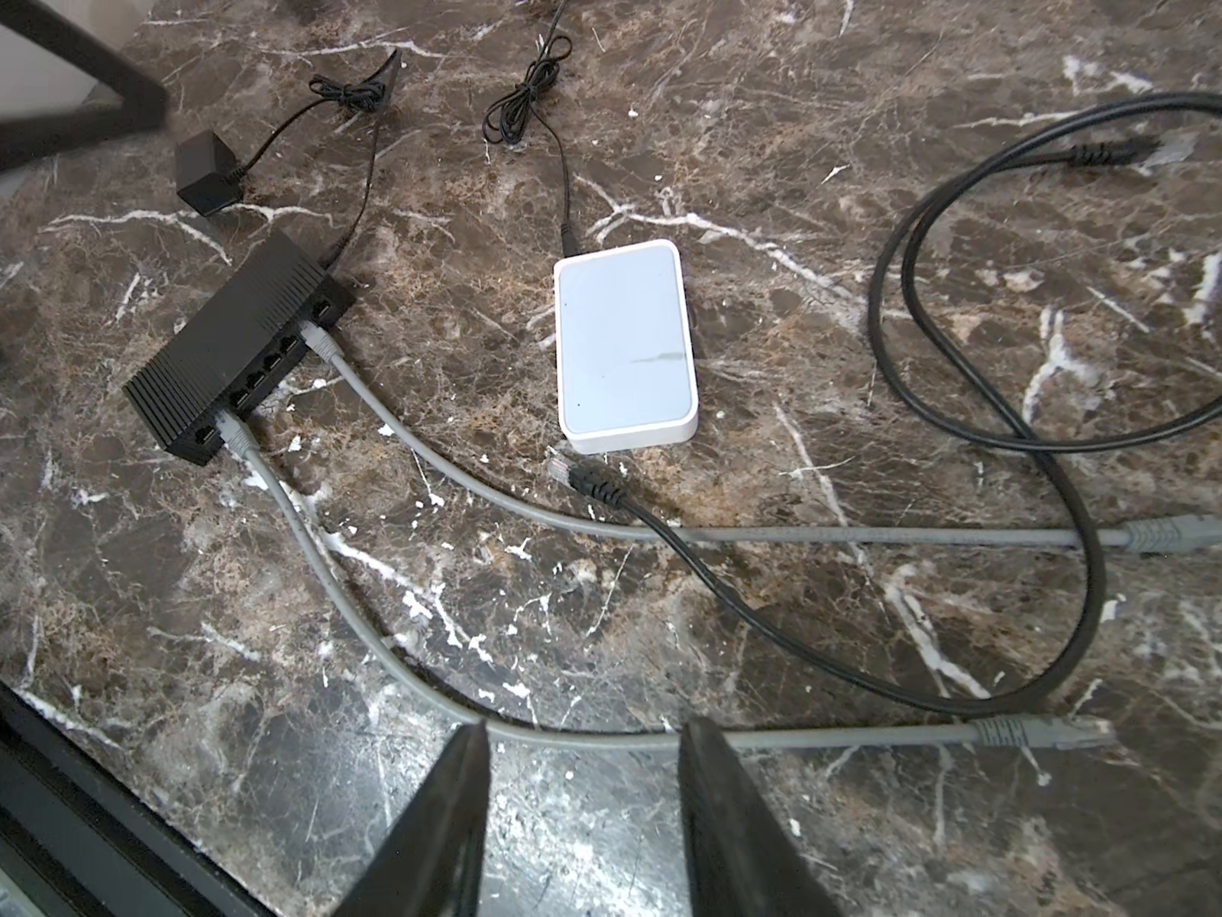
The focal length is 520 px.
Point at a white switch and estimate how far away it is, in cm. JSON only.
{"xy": [622, 342], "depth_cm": 26.6}
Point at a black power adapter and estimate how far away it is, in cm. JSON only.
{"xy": [205, 184], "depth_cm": 38.7}
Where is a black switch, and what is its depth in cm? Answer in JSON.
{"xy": [224, 350], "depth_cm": 32.1}
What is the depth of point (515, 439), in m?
0.287
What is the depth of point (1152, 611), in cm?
20.2
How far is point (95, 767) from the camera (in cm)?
28.2
